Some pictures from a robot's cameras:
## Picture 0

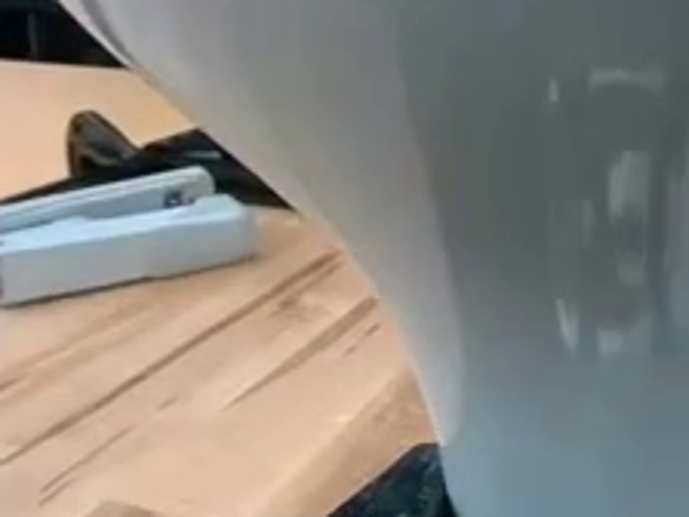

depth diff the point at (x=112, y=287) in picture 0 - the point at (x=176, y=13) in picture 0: 40 cm
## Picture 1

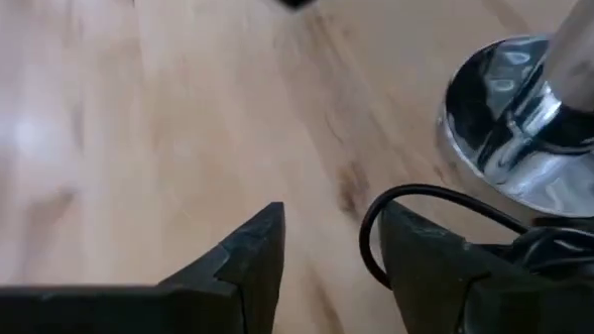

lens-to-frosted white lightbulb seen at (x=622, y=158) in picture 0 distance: 6 cm
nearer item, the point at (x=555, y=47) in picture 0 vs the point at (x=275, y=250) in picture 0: The point at (x=555, y=47) in picture 0
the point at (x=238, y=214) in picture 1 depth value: 17 cm
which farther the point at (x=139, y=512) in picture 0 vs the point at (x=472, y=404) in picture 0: The point at (x=139, y=512) in picture 0
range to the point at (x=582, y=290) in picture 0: 7 cm
